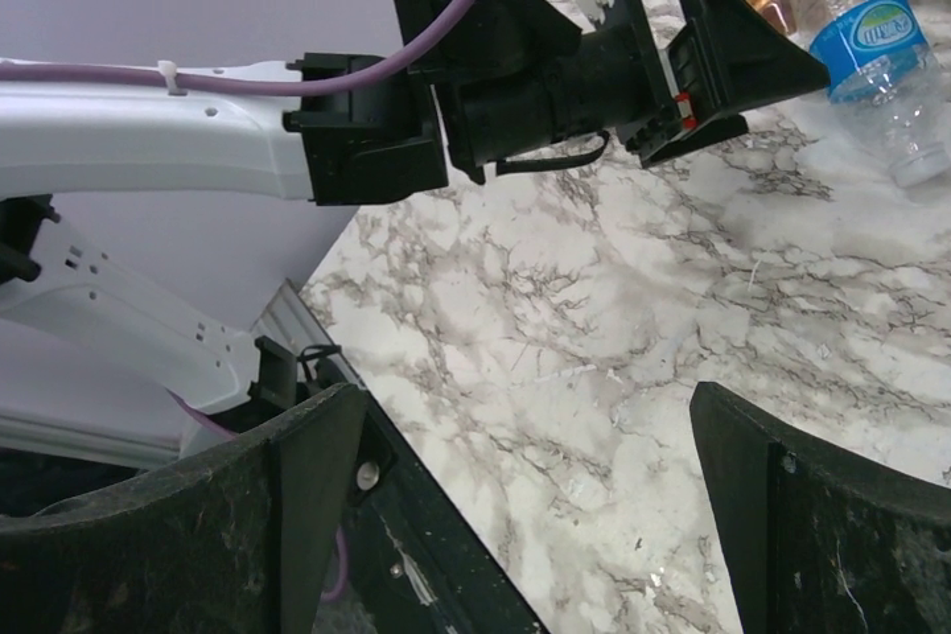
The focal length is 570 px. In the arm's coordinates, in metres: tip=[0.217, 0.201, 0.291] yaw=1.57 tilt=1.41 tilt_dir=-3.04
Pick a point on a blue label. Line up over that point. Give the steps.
Blue label: pixel (873, 32)
Spot straight below the gripper: (780, 527)
Gap right in the picture ≈ 0.134 m
Gap up in the picture ≈ 0.277 m
Picture right, in the arm's axes = (cos(yaw), sin(yaw)) = (cos(1.57), sin(1.57)) = (0.001, 1.000)
Picture up, in the arm's axes = (-sin(yaw), cos(yaw)) = (-1.000, 0.001)
Move = gap right × picture right + gap up × picture up = 0.134 × (0.001, 1.000) + 0.277 × (-1.000, 0.001) = (-0.277, 0.134) m
Target = tip + move = (0.217, 0.201) + (-0.277, 0.134) = (-0.060, 0.335) m
Length of the move = √((-0.277)² + 0.134²) = 0.308 m
Lined up before moving (within 0.02 m)? 0.308 ≥ 0.02, so no
